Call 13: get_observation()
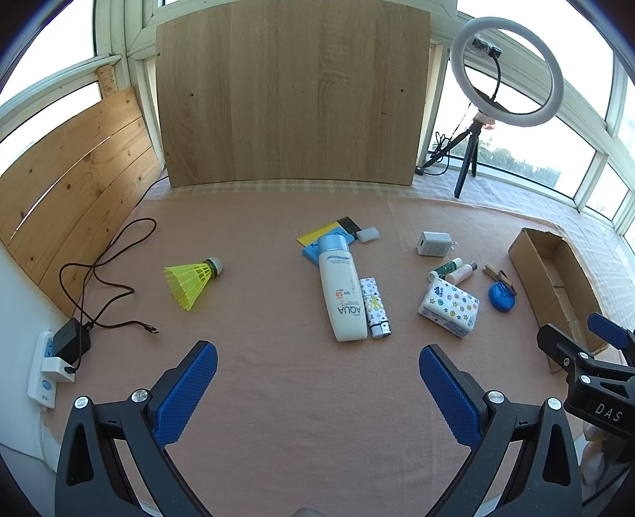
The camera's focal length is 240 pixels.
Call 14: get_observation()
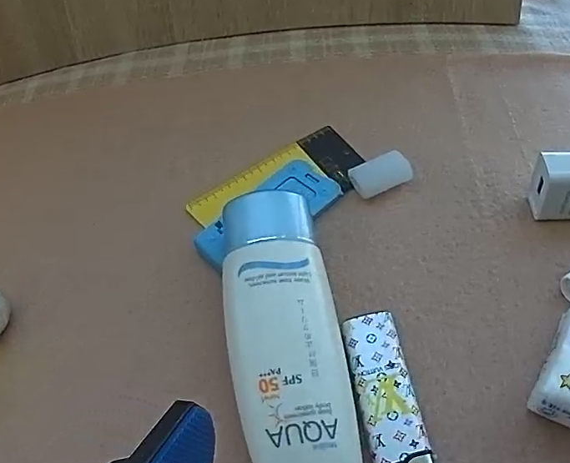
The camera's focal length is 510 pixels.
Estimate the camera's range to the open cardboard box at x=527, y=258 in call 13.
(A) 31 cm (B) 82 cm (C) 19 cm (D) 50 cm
A
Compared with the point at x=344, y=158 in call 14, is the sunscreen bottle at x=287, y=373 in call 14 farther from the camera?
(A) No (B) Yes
A
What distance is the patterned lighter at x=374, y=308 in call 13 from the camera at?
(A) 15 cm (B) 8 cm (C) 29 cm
C
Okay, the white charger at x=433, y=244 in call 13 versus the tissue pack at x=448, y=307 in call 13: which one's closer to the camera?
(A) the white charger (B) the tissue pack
B
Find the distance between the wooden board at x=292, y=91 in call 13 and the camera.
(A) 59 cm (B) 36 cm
B
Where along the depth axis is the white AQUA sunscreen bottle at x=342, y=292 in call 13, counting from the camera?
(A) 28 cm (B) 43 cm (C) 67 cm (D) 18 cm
A
